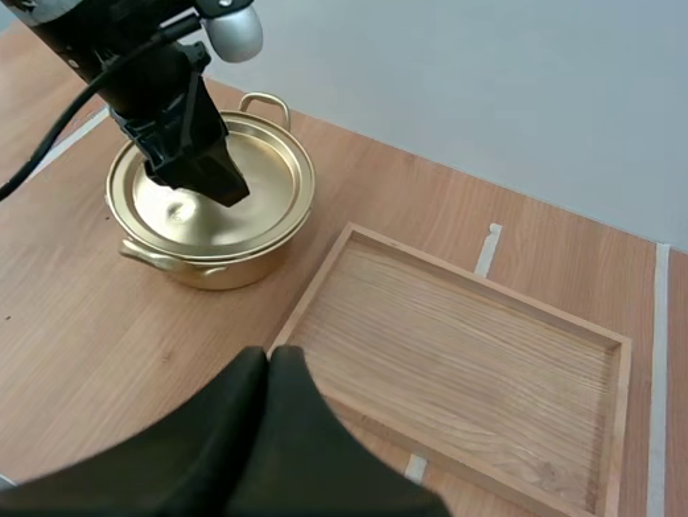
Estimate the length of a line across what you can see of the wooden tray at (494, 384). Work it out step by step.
Actual size ≈ 25.8 cm
Edge pixels: (307, 290), (622, 445)
Size in the image = √((622 - 307)² + (445 - 290)²) = 351 px
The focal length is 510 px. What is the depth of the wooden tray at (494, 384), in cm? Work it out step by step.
Depth = focal length · actual size / size in the image = 510 · 25.8 / 351 = 37.5 cm
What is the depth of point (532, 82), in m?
0.461
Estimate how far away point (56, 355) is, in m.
0.396
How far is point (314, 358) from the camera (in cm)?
40.3
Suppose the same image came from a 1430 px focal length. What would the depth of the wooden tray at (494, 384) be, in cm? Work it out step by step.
Depth = focal length · actual size / size in the image = 1430 · 25.8 / 351 = 105.1 cm
